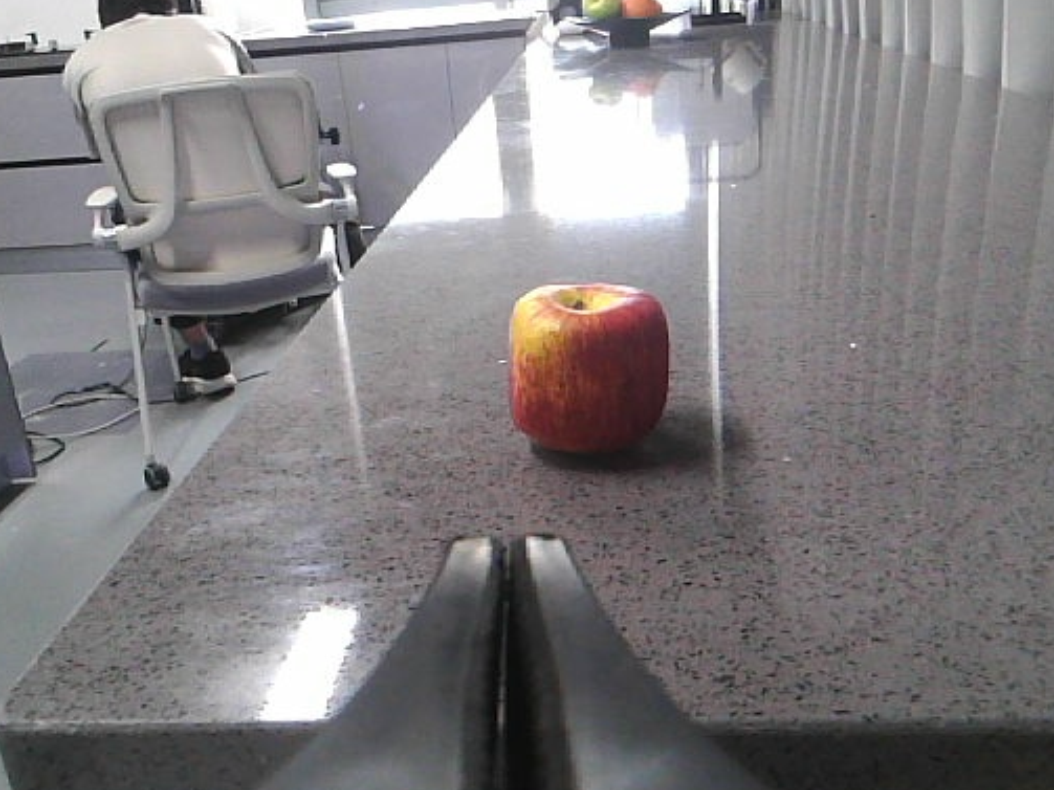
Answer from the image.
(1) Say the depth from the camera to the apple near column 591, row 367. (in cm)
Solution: 40.0cm.
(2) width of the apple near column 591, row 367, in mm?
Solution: 63mm.
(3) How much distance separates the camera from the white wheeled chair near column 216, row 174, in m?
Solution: 2.119m.
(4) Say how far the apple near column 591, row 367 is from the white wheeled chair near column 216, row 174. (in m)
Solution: 1.866m.
